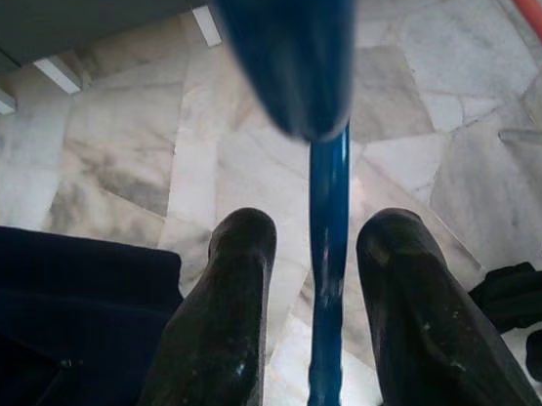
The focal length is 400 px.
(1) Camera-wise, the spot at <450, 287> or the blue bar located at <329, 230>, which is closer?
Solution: spot at <450, 287>
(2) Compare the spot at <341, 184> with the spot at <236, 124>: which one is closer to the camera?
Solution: spot at <341, 184>
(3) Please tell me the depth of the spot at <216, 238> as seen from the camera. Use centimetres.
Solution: 11.5
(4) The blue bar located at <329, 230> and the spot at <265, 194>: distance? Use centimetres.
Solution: 73.3
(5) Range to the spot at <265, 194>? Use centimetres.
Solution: 82.9
